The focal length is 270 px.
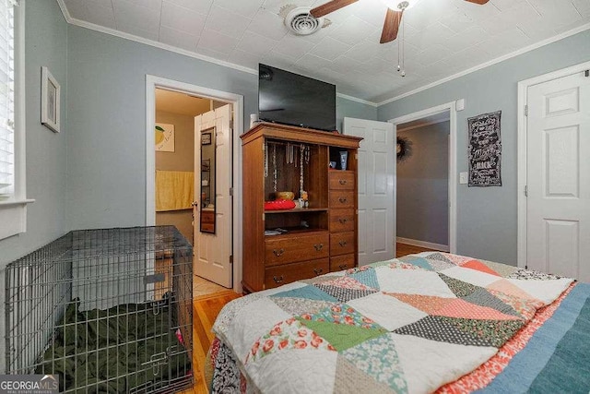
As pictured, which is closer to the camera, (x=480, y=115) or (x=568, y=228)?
(x=568, y=228)

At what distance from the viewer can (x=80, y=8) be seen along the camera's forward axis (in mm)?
2020

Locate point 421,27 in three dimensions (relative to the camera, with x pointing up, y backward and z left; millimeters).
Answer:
(1428, -2240, -1067)

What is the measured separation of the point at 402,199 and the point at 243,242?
4.09 metres

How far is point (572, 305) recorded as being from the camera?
100 cm

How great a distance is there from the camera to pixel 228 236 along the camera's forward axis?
9.68 feet

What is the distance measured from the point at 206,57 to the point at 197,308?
2491mm

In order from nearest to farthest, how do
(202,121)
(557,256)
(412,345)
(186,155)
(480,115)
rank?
1. (412,345)
2. (557,256)
3. (480,115)
4. (202,121)
5. (186,155)

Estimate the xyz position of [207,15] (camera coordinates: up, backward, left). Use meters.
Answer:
(1.42, -2.08, 0.68)

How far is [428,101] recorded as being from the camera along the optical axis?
3.41 meters

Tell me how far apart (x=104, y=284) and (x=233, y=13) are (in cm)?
243

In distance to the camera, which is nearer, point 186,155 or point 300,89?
point 300,89

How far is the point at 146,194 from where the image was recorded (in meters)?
2.46

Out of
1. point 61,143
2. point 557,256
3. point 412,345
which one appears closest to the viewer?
point 412,345

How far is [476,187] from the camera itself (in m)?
2.96

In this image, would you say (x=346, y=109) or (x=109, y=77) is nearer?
(x=109, y=77)

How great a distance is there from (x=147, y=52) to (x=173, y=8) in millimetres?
642

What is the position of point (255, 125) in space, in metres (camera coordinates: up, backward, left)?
(0.67, -2.49, 0.37)

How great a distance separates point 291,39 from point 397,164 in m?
4.14

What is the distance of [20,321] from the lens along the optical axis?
126cm

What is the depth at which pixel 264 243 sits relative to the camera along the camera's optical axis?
2.39 meters

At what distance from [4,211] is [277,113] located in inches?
81.2

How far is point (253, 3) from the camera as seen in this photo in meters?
1.95
